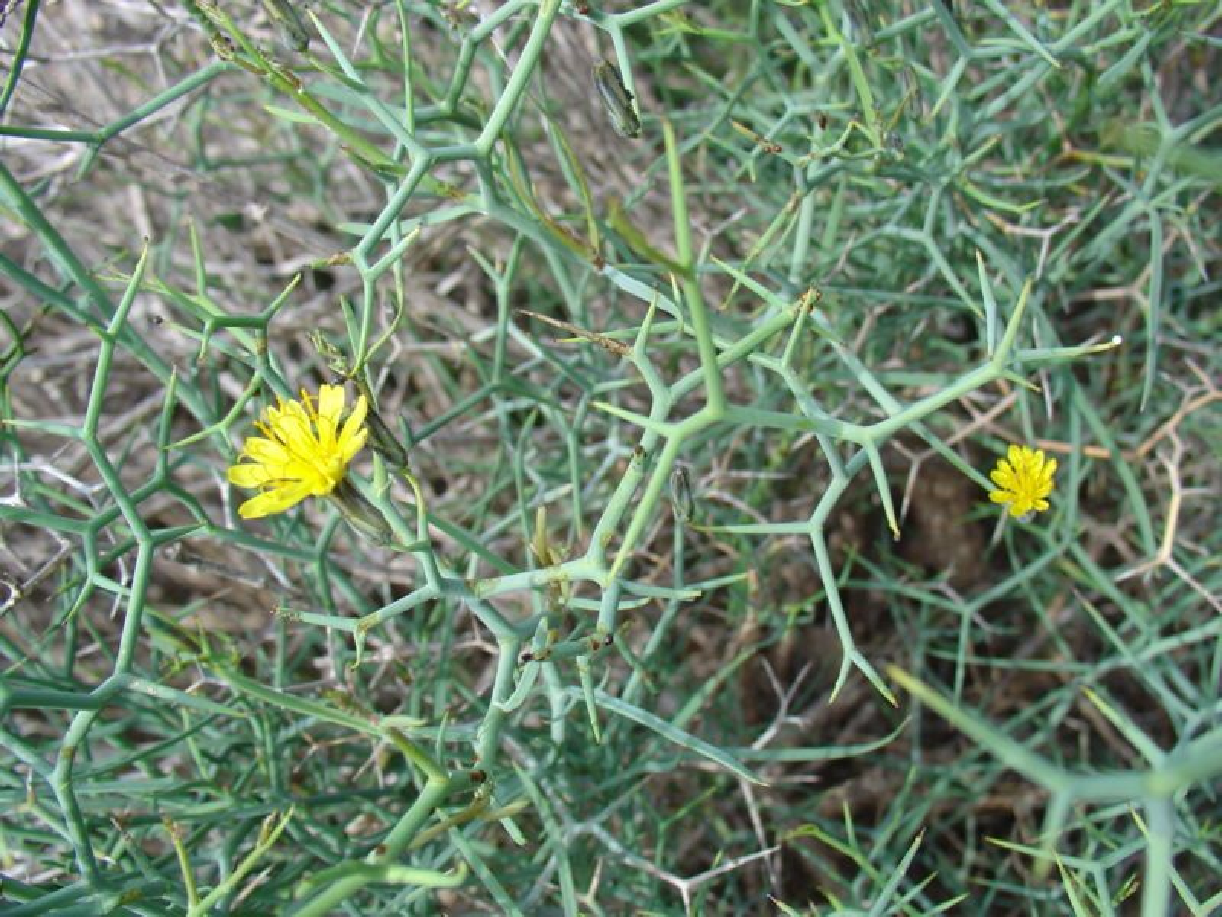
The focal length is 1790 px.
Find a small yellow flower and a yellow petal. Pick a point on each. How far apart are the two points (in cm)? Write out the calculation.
Small yellow flower: pixel (298, 451), depth ≈ 18.1 cm
Yellow petal: pixel (274, 500), depth ≈ 17.9 cm
Gap across the image ≈ 0.5 cm
Depth gap = 18.1 − 17.9 = 0.2 cm
Distance = √(gap across the image² + depth gap²) = √(0.5² + 0.2²) = 0.5 cm
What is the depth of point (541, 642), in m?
0.183
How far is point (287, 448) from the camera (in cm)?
18.3
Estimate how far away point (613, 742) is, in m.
0.229
